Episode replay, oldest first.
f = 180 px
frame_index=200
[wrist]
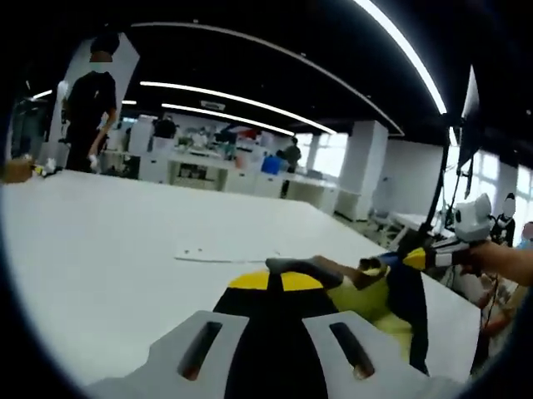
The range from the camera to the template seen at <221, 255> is 0.4 m.
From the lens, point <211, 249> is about 0.4 m away.
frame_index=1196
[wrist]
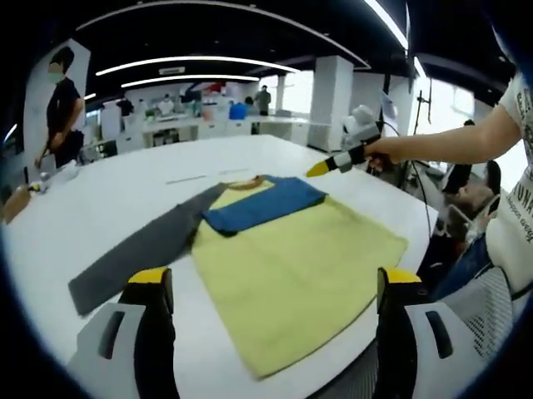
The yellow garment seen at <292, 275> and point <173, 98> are 6.2 m apart.
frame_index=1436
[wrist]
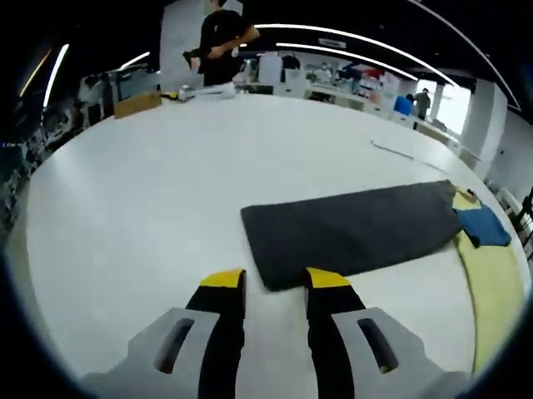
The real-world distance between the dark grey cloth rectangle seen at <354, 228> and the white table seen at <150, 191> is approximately 0.3 m.
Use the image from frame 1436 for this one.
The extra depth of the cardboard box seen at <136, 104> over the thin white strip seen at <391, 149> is 0.3 m.
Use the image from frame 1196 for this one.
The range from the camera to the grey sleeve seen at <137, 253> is 0.2 m.
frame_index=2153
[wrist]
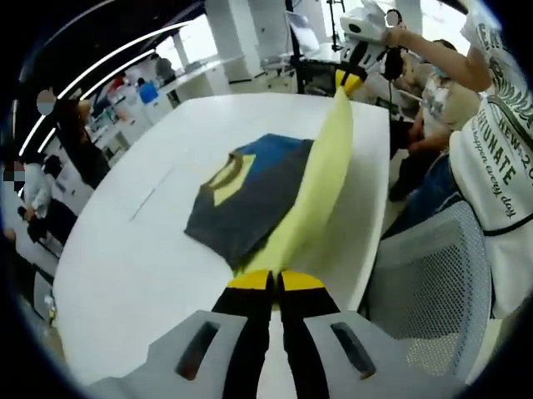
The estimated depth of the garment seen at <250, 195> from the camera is 0.4 m.
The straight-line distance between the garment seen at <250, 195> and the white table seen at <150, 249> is 0.3 m.
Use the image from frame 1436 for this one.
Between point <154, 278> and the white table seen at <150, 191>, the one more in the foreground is point <154, 278>.
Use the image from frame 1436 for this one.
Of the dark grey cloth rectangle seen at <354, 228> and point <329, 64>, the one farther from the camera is point <329, 64>.
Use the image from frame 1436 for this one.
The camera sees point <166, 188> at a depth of 0.2 m.
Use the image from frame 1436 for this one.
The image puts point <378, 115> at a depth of 1.8 m.
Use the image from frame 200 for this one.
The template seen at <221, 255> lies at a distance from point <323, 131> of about 5.8 m.
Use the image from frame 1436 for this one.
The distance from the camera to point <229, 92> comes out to 0.8 m.
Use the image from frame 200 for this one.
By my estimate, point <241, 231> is 0.5 m from the camera.
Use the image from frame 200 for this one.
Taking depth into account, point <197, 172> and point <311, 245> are 4.4 m apart.
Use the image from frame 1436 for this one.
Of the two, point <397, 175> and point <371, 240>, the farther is point <397, 175>.
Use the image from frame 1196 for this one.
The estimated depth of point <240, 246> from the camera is 0.3 m.
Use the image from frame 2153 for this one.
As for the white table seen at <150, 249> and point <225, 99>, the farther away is point <225, 99>.
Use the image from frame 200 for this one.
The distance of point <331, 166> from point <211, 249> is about 5.0 m.
